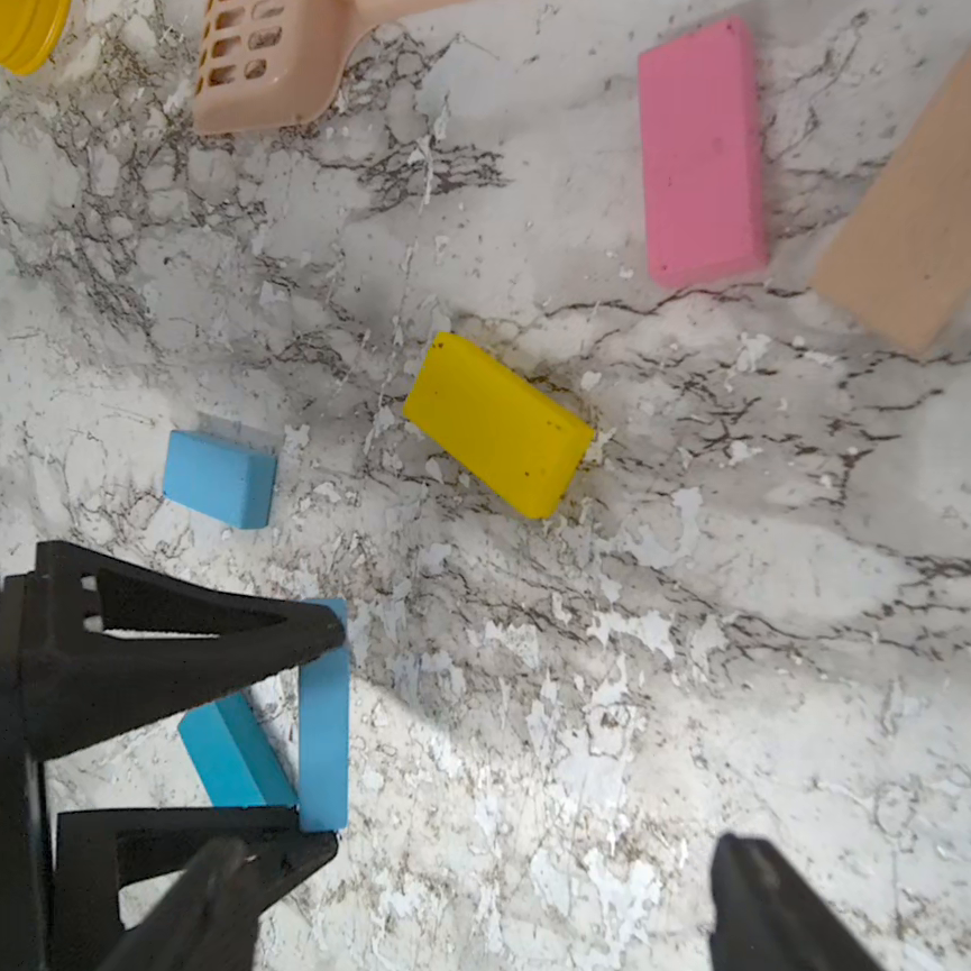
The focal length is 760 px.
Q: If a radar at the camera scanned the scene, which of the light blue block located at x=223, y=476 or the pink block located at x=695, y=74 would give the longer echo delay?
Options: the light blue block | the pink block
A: the light blue block
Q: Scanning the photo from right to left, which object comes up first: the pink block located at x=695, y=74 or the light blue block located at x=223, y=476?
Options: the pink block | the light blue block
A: the pink block
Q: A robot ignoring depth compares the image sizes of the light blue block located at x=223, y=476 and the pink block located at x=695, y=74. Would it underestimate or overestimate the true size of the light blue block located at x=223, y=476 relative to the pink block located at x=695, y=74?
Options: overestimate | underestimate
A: underestimate
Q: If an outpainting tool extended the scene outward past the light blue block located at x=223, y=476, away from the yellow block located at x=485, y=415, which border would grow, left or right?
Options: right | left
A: left
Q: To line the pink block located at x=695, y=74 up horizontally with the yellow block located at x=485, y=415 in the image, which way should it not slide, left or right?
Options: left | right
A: right
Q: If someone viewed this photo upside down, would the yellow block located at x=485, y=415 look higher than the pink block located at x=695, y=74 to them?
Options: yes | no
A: yes
